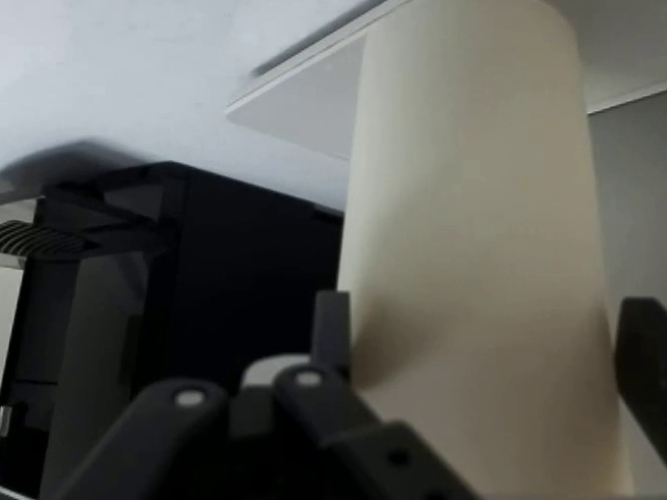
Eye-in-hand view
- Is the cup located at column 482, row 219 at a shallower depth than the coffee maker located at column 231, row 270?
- Yes
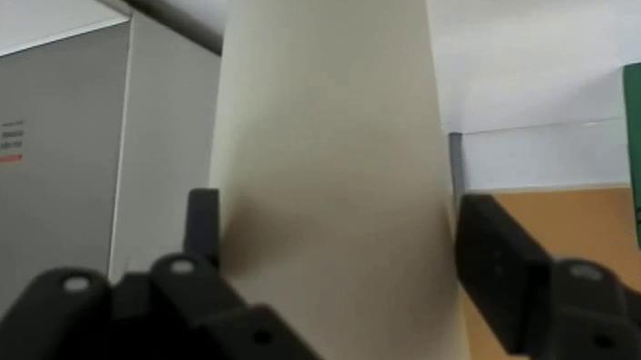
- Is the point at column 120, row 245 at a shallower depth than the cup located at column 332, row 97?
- No
